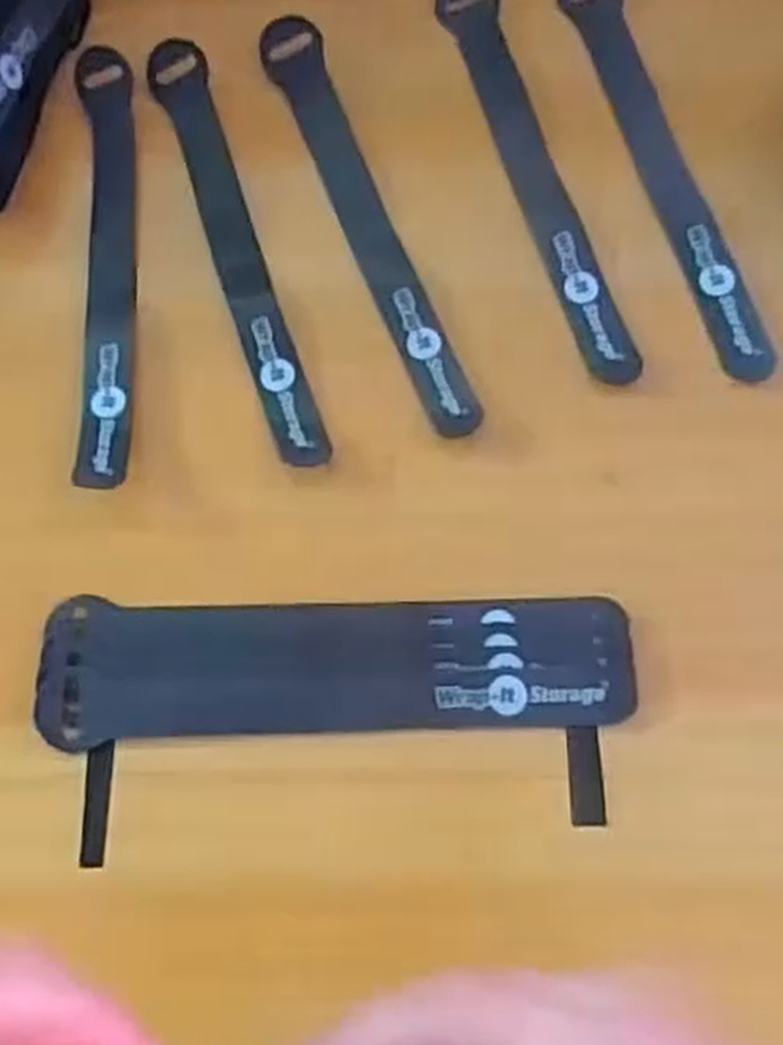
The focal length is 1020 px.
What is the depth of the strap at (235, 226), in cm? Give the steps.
Edge pixels: (165, 40), (305, 465)
Physical size ~ 18.0 cm
Size in the image = sqrt((305 - 165)**2 + (465 - 40)**2) = 447 px
Distance = focal length * physical size / size in the image = 1020 * 18.0 / 447 = 41.1 cm
